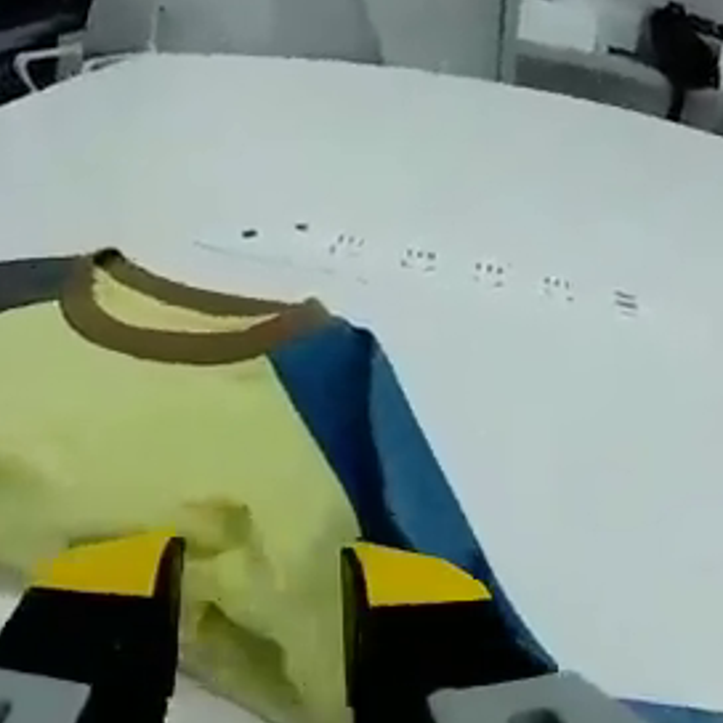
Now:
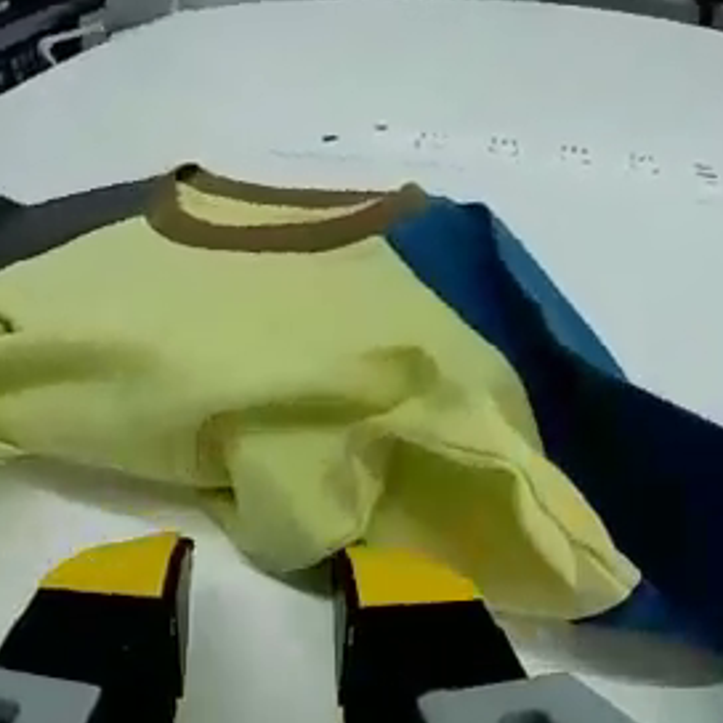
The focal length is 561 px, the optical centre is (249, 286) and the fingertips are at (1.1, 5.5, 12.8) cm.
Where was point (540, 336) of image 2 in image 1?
[389, 483]
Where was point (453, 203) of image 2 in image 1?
[347, 325]
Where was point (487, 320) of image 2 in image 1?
[344, 461]
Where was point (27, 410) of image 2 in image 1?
out of view
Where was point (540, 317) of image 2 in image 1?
[394, 463]
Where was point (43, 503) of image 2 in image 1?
out of view
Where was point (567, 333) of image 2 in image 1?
[416, 482]
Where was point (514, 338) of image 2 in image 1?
[362, 484]
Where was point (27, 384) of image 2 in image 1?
out of view
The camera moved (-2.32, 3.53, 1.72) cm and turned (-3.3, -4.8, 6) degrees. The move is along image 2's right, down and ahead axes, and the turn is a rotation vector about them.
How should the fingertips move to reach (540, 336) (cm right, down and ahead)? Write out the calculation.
Match in image 1: (389, 483)
Lens distortion: too large to triangulate
Depth by eye ~ 14.4 cm
Right of the camera ~ 8.3 cm
Down from the camera ~ 1.4 cm
From the fingertips = (right, down, depth) - fingertips = (8.3, 1.4, 14.4) - (1.1, 5.5, 12.8) = (7.2, -4.1, 1.6) cm
Would the fingertips close on that exact spot? no
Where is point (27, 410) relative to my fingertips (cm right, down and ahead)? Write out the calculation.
Match in image 1: out of view, so can't triangulate
Depth by eye ~ 15.2 cm
Right of the camera ~ -6.5 cm
Down from the camera ~ 3.6 cm
From the fingertips = (right, down, depth) - fingertips = (-6.5, 3.6, 15.2) - (1.1, 5.5, 12.8) = (-7.6, -1.9, 2.4) cm
Would the fingertips close on that exact spot? no
